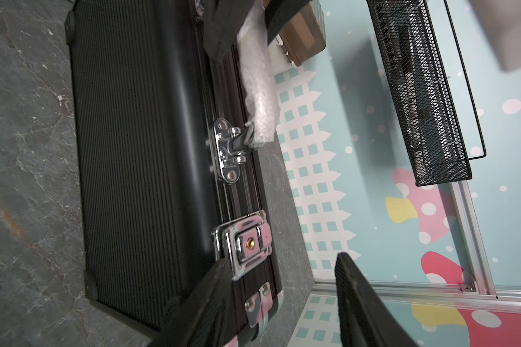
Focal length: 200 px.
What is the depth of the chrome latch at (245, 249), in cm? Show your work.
Physical size ≈ 2.8 cm
Endpoints: (234, 220), (252, 268)
Size in the image = √((252 - 234)² + (268 - 220)²) = 51 px
Distance from the camera = focal length · physical size / size in the image = 200 · 2.8 / 51 = 11.0 cm
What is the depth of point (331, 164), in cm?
64.2
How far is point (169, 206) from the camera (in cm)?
11.6
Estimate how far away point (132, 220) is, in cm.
14.5
